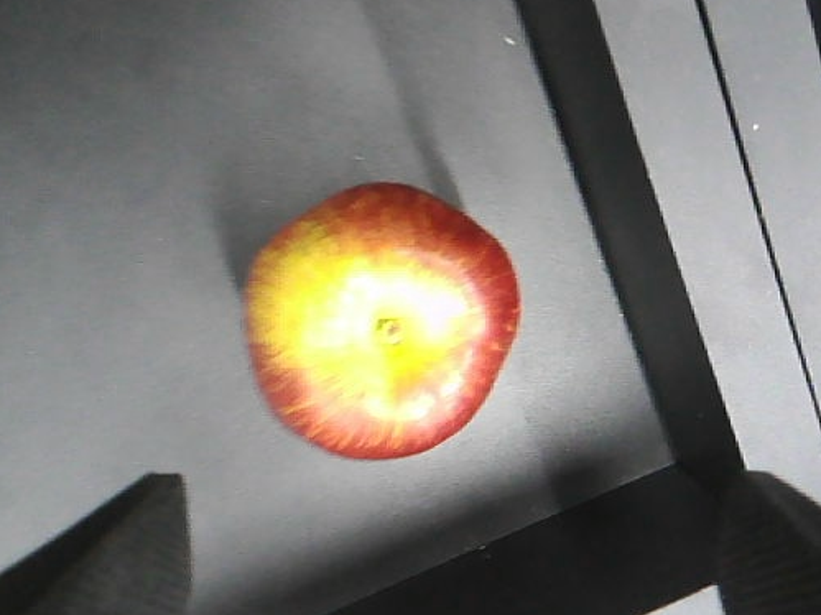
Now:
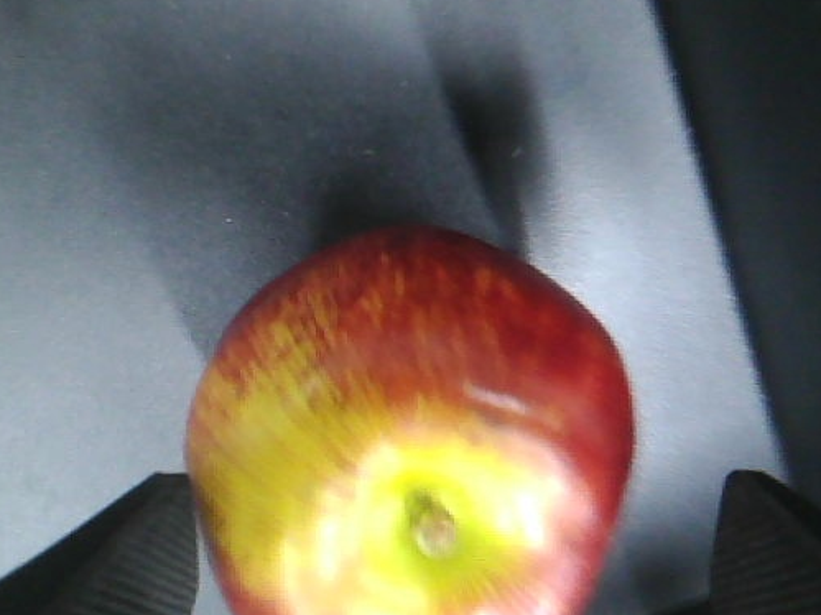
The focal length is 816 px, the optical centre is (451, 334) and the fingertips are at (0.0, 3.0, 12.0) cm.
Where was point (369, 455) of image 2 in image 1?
[356, 279]
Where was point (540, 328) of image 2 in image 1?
[454, 223]
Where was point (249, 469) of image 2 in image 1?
[286, 292]
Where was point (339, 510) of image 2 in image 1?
[338, 313]
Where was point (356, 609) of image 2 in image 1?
[346, 378]
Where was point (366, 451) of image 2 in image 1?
[354, 277]
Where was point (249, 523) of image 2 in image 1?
[284, 328]
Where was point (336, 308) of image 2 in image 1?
[338, 209]
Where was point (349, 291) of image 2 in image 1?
[346, 201]
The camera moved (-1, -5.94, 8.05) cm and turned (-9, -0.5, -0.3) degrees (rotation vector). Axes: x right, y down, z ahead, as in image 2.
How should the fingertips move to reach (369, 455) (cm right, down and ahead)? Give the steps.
Same point in image 1: (356, 279)
Lens distortion: small
Without the rotation = (356, 279) rotated by (9, 0.5, 0.3) degrees = (362, 147)
Disparity in y = 147 − 455 = -308 px
Pixels from centre = 147 − 334 = -187 px
Depth = (focal length × move down − pixels from centre × move ahead) / disparity = (816 × (-5.94) − (-187) × 8.05) / (-308) = (-4847.04 − (-1505.35)) / (-308) = -3341.69 / (-308) = 10.8 cm
Right of the camera = (x − centre x) × depth / focal length = (369 − 451) × 10.8 / 816 = -1.1 cm
Down from the camera = (y − centre y) × depth / focal length = (455 − 334) × 10.8 / 816 = 1.6 cm
Offset = (right, down, depth) − fingertips = (-1.1, 1.6, 10.8) − (0.0, 3.0, 12.0) = (-1.1, -1.4, -1.2) cm
Between the fingers? maybe
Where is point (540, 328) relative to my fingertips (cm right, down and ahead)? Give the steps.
Same point in image 1: (454, 223)
Lens distortion: small
Without the rotation = (454, 223) rotated by (9, 0.5, 0.3) degrees = (462, 88)
Disparity in y = 88 − 328 = -240 px
Pixels from centre = 88 − 334 = -246 px
Depth = (focal length × move down − pixels from centre × move ahead) / disparity = (816 × (-5.94) − (-246) × 8.05) / (-240) = (-4847.04 − (-1980.3)) / (-240) = -2866.74 / (-240) = 11.9 cm
Right of the camera = (x − centre x) × depth / focal length = (540 − 451) × 11.9 / 816 = 1.3 cm
Down from the camera = (y − centre y) × depth / focal length = (328 − 334) × 11.9 / 816 = -0.1 cm
Offset = (right, down, depth) − fingertips = (1.3, -0.1, 11.9) − (0.0, 3.0, 12.0) = (1.3, -3.1, -0.1) cm
Between the fingers? no
